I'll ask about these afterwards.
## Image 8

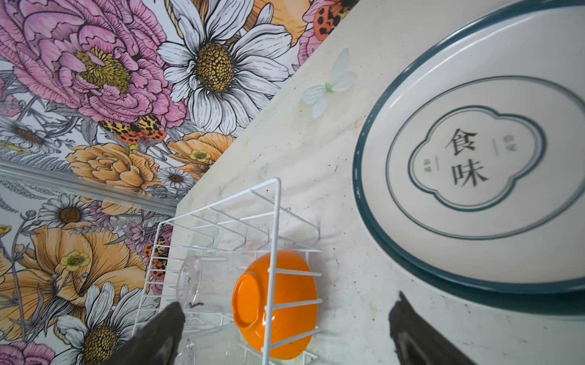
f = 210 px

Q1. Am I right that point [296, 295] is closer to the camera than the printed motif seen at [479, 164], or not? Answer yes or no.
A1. No

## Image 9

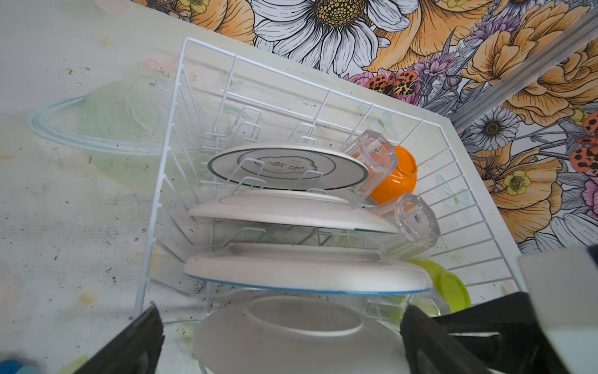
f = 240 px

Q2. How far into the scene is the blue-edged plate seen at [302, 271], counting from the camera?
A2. Approximately 13.8 cm

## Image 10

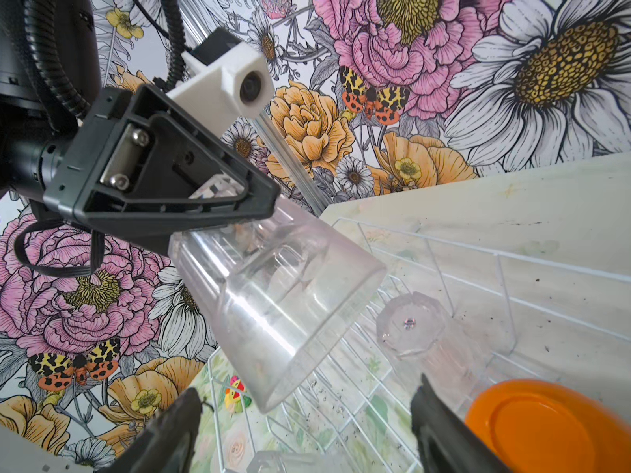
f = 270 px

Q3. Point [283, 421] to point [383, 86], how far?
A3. Approximately 58.9 cm

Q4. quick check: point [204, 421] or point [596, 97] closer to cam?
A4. Point [596, 97]

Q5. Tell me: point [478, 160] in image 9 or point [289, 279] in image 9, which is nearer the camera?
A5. Point [289, 279] in image 9

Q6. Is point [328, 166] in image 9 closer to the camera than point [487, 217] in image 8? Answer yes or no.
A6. No

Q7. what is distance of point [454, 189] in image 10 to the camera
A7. Approximately 54.3 cm

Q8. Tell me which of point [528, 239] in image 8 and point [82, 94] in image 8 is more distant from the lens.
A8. Point [82, 94] in image 8

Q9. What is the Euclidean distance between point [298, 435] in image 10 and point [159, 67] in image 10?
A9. Approximately 82.1 cm

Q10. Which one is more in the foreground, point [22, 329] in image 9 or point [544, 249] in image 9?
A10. Point [22, 329] in image 9

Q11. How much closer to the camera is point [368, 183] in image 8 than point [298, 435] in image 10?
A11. 15.3 cm

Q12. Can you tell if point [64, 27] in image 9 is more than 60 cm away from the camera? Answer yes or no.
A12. No

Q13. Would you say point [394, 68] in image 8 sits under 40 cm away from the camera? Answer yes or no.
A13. Yes

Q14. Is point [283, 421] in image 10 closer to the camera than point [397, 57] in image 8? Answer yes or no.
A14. No

